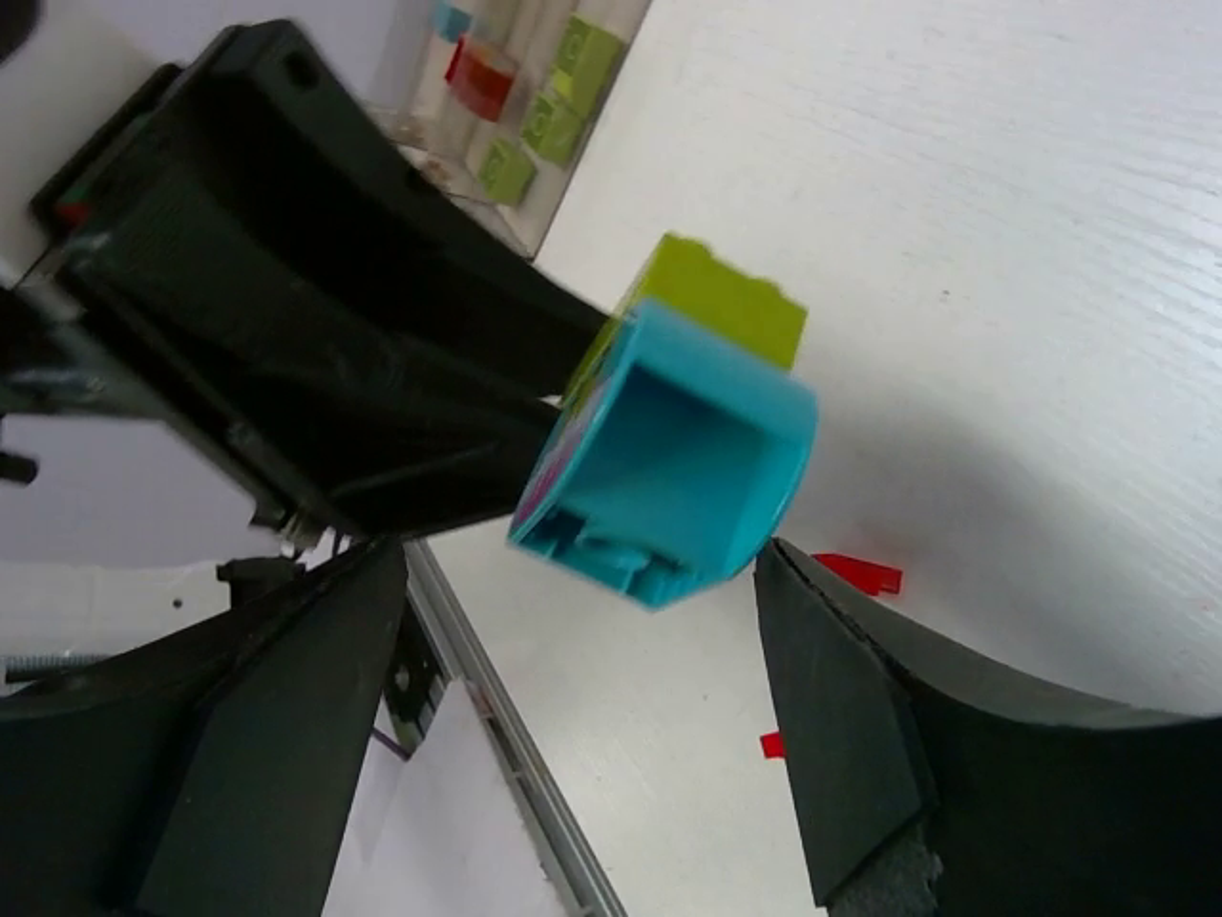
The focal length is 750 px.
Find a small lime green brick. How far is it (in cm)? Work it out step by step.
Pixel: (587, 52)
Endpoints: (556, 55), (607, 80)
Apparent size = sqrt((607 - 556)^2 + (80 - 55)^2) = 57 px
Actual size: about 3.5 cm
Distance = focal length * actual size / apparent size = 750 * 3.5 / 57 = 46.1 cm
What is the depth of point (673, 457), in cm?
11.9
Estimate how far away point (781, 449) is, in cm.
11.5
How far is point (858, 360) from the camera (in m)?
0.301
